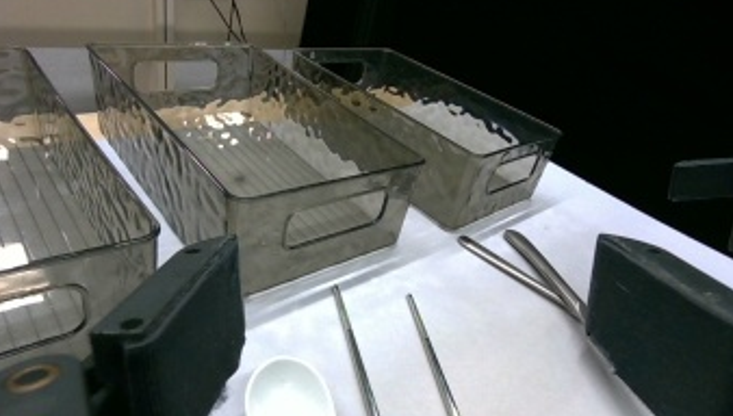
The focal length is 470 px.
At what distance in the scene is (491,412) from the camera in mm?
262

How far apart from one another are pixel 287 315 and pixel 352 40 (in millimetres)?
1210

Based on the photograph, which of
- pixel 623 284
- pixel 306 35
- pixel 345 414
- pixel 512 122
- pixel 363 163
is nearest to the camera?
pixel 623 284

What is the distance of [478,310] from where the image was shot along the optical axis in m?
0.33

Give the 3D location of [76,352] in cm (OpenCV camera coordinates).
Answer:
(-13.4, 6.7, 21.8)

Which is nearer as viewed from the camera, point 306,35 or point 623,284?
point 623,284

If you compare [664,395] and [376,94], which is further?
[376,94]

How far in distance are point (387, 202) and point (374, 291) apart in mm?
64

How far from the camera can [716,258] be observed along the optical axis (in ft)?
1.58

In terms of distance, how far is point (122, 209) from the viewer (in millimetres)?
251

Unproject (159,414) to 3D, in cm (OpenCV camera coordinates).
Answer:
(-2.9, 2.9, 6.5)

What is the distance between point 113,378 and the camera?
0.06m

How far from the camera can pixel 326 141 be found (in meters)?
0.43

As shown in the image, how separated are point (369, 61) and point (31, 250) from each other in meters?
0.43

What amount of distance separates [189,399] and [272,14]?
1.76 meters

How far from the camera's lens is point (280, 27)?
5.599ft

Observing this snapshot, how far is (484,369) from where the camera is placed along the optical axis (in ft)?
0.95

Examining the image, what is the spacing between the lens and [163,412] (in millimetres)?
66

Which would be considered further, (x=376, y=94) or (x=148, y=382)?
(x=376, y=94)

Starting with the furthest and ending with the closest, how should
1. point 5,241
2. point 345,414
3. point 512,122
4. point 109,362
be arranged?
point 512,122, point 5,241, point 345,414, point 109,362

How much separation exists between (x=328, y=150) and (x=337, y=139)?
0.02 m

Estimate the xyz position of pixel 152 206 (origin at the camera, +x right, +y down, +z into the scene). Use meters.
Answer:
(-0.159, -0.001, 0.355)

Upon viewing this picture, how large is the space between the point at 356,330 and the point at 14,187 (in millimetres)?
262
